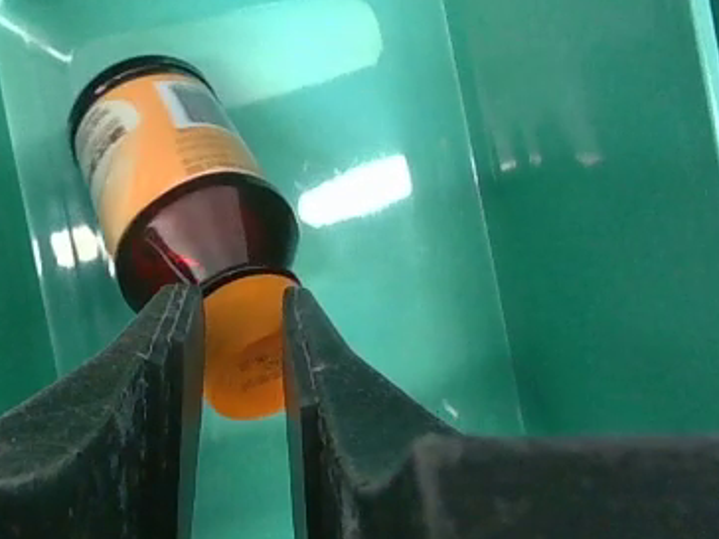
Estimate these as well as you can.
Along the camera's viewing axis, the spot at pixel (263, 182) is 7 inches out.
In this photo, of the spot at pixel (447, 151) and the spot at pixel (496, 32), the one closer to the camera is the spot at pixel (496, 32).
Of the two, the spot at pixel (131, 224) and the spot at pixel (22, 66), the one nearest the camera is the spot at pixel (131, 224).
